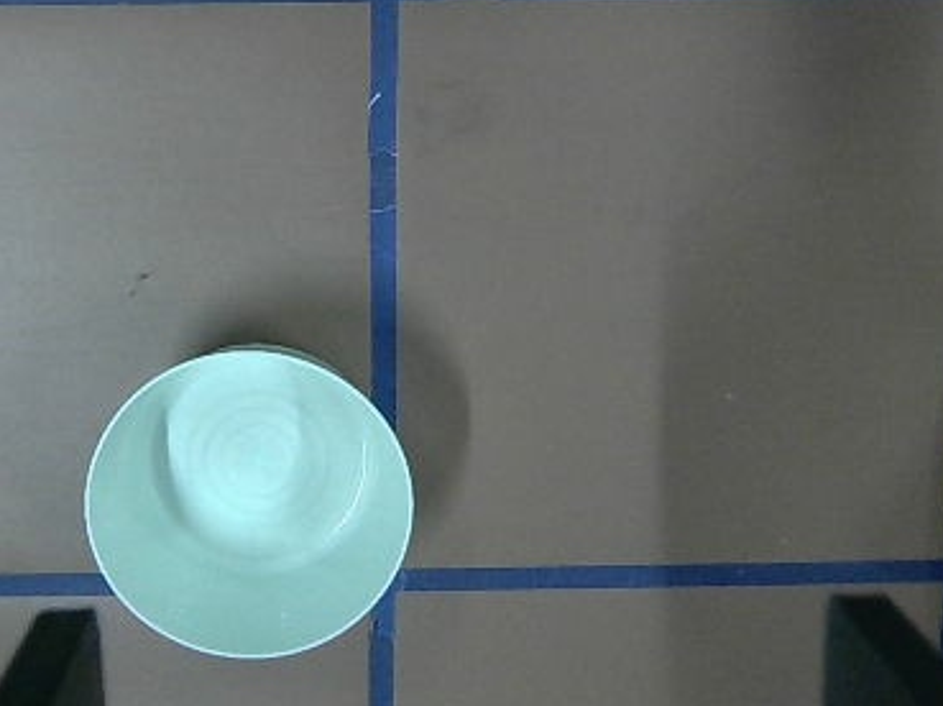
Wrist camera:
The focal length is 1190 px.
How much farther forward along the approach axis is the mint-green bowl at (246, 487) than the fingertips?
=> 12.2 inches
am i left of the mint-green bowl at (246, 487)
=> no
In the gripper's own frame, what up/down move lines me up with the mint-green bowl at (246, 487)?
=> 3.6 inches down
